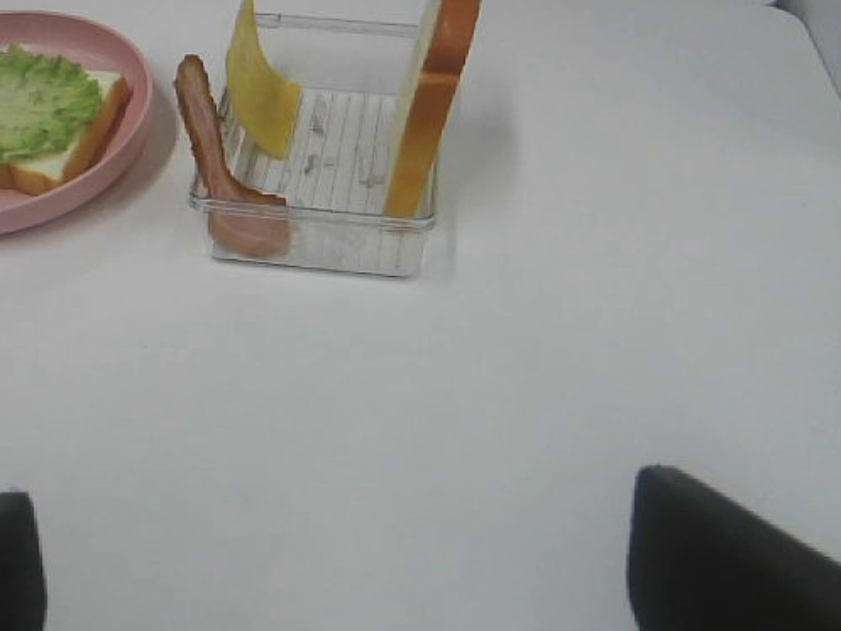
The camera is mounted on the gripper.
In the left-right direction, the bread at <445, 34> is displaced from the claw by 2.6 in to the right.
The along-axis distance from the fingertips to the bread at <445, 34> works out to 13.1 in.
